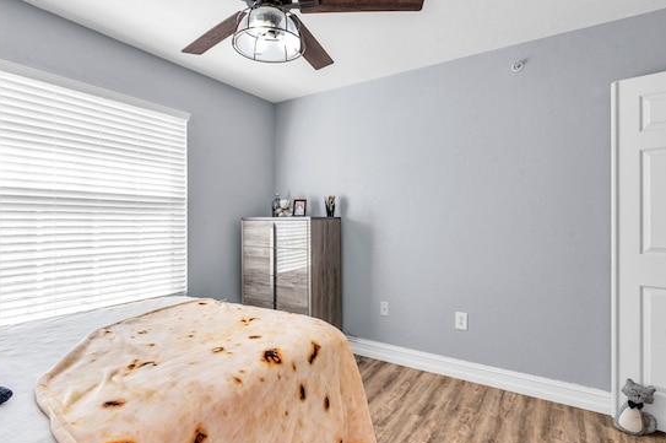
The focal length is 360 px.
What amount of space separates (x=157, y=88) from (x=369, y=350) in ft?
9.25

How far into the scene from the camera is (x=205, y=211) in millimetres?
3164

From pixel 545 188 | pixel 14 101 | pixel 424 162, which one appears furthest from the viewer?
pixel 424 162

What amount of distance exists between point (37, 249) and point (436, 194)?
277 centimetres

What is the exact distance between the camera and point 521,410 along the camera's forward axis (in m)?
2.37

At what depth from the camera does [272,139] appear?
12.7 feet

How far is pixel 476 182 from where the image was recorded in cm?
279

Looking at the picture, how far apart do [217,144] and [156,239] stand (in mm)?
1027

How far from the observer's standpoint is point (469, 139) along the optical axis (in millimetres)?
2811

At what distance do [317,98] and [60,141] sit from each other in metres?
2.18

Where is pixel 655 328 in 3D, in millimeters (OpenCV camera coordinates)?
(1845, 612, 2132)

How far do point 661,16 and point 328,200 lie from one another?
255 centimetres

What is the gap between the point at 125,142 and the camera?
260 centimetres

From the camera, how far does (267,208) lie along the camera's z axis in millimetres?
3801

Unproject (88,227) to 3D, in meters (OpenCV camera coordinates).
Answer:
(-1.65, 0.04, 2.37)

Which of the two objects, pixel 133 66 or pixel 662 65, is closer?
pixel 662 65

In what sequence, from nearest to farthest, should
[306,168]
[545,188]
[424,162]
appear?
[545,188] < [424,162] < [306,168]

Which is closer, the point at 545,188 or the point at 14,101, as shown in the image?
the point at 14,101

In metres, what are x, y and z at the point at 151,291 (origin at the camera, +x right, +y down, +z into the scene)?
(-1.42, 0.55, 2.77)

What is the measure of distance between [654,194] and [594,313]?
0.81 metres

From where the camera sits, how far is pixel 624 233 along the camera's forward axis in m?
2.22

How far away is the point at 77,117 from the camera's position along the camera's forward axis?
2312mm

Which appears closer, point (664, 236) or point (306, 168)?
point (664, 236)
